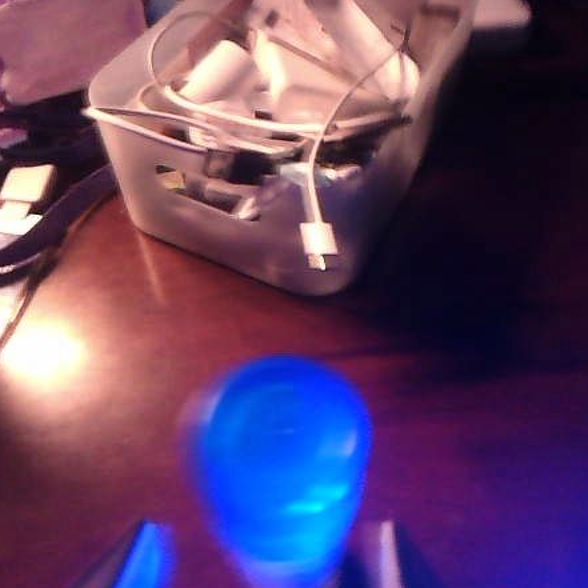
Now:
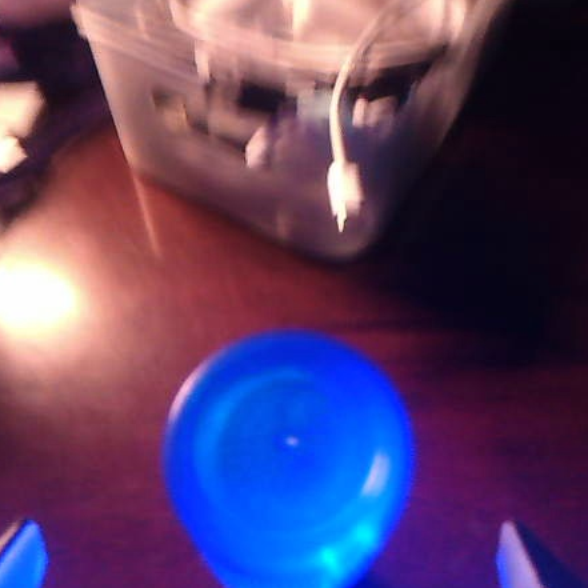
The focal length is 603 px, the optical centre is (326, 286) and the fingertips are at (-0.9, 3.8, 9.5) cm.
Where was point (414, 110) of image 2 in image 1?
[375, 170]
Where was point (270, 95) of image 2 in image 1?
[254, 166]
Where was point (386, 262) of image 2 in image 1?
[364, 295]
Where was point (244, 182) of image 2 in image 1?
[237, 238]
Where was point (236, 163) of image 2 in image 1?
[230, 222]
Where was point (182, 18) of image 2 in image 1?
[177, 106]
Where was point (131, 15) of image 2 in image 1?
[134, 105]
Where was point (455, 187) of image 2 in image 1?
[423, 226]
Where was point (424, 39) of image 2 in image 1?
[380, 113]
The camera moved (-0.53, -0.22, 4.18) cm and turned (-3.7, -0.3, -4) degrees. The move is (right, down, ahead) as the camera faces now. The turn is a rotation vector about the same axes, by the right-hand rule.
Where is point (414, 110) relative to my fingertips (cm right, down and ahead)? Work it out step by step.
Same point in image 1: (375, 170)
Lens distortion: small, but the shift is too small to rely on once the turn is undone
Depth ≈ 24.4 cm
Right of the camera = (x - centre x) * depth / focal length = (414 - 326) * 24.4 / 603 = 3.6 cm
Down from the camera = (y - centre y) * depth / focal length = (110 - 286) * 24.4 / 603 = -7.1 cm
Offset = (right, down, depth) - fingertips = (3.6, -7.1, 24.4) - (-0.9, 3.8, 9.5) = (4.5, -10.9, 14.9) cm
Between the fingers? no
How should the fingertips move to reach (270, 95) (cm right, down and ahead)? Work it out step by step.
Same point in image 1: (254, 166)
Lens distortion: small
With the camera's turn undone = (254, 166) rotated by (3.7, 0.3, 4) degrees = (266, 120)
Disparity in y = 120 - 95 = 25 px
Pixels from centre = 120 - 286 = -166 px
Depth = (focal length * move down - pixels from centre * move ahead) / disparity = (603 * (-0.22) - (-166) * 4.18) / 25 = (-132.66 - (-693.88)) / 25 = 561.22 / 25 = 22.4 cm
Right of the camera = (x - centre x) * depth / focal length = (270 - 326) * 22.4 / 603 = -2.1 cm
Down from the camera = (y - centre y) * depth / focal length = (95 - 286) * 22.4 / 603 = -7.1 cm
Offset = (right, down, depth) - fingertips = (-2.1, -7.1, 22.4) - (-0.9, 3.8, 9.5) = (-1.2, -10.9, 12.9) cm
Between the fingers? no
